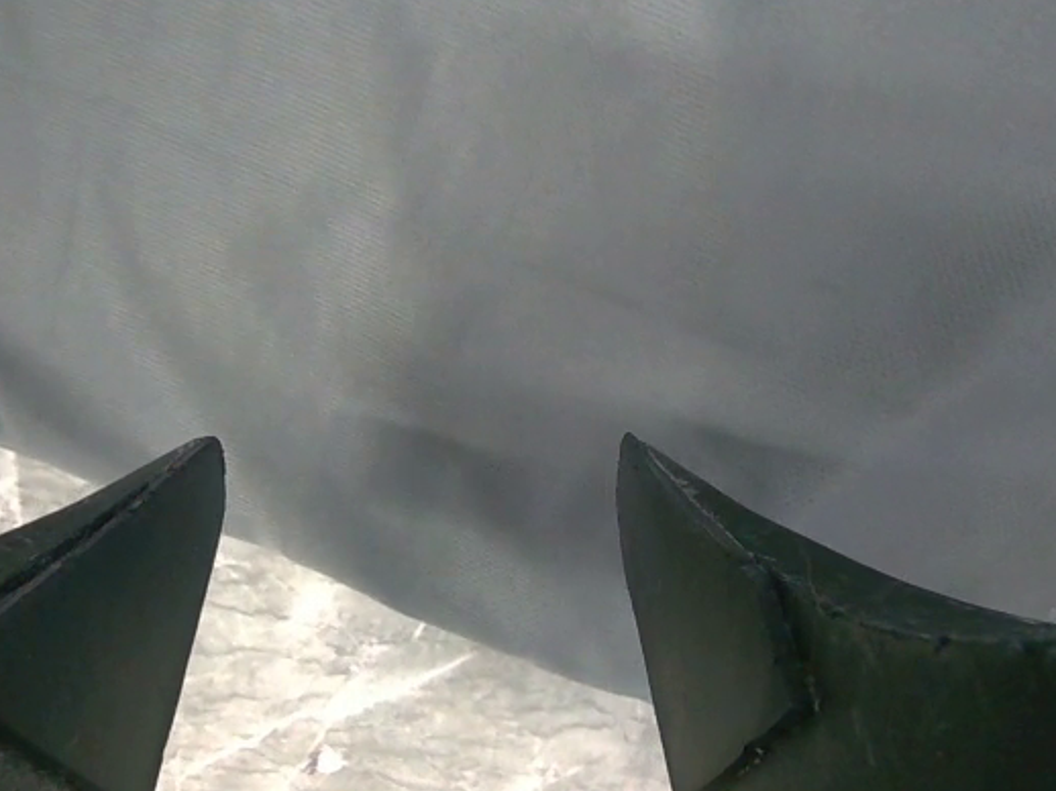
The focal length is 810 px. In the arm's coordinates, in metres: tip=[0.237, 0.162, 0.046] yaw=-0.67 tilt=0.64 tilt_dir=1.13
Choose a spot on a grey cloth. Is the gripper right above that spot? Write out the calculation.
Grey cloth: at (412, 186)
Going straight down, the gripper lands at: (449, 401)
Error right in the picture ~ -0.008 m
Error up in the picture ~ 0.049 m
Picture right, in the arm's axes = (cos(yaw), sin(yaw)) = (cos(-0.67), sin(-0.67)) = (0.784, -0.621)
Picture up, in the arm's axes = (-sin(yaw), cos(yaw)) = (0.621, 0.784)
Move = error right * picture right + error up * picture up = -0.008 * (0.784, -0.621) + 0.049 * (0.621, 0.784) = (0.024, 0.043) m
Goal = tip + move = (0.237, 0.162) + (0.024, 0.043) = (0.261, 0.205) m
Distance to move = sqrt(0.024**2 + 0.043**2) = 0.049 m
Lined up (within 0.02 m)? 0.049 >= 0.02, so no
